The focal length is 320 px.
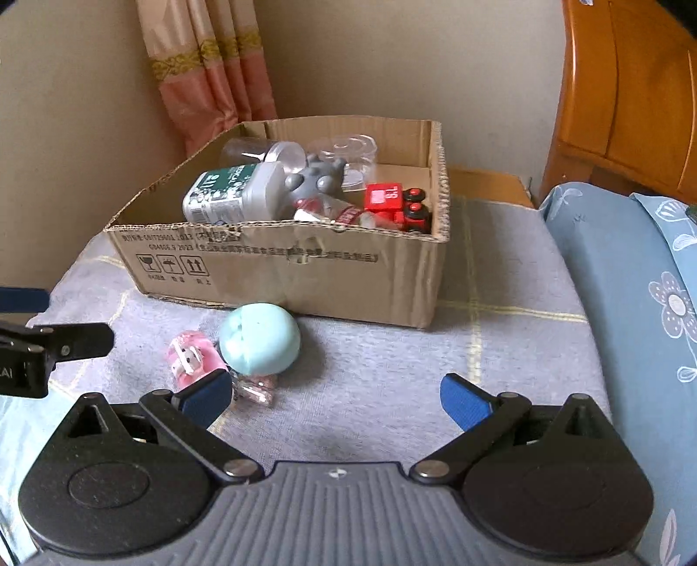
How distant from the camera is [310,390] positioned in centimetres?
19.3

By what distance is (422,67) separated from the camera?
0.668 metres

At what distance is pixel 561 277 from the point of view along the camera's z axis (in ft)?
0.775

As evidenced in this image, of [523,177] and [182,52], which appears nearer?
[182,52]

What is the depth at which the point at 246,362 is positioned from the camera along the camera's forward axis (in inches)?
7.25

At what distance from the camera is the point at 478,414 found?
0.094 m

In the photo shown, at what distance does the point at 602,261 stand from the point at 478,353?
15.46 inches

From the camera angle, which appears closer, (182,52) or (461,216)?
(461,216)

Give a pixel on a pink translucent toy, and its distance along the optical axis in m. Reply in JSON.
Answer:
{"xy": [192, 359], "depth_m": 0.185}

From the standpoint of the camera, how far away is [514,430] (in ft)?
0.231

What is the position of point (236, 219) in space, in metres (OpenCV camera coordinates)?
(-0.083, -0.063, 0.264)

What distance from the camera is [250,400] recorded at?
0.191m

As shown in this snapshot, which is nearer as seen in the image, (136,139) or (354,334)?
(354,334)

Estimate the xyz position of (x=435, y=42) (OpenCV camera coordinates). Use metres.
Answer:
(0.253, -0.629, 0.609)

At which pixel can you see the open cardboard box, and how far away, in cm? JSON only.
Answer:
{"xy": [305, 270], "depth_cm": 19.5}

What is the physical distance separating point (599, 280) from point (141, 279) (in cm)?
57.2

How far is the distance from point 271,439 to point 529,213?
33.2 cm

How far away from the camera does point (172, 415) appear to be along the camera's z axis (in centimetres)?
7.5

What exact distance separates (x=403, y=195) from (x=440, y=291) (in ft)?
0.271
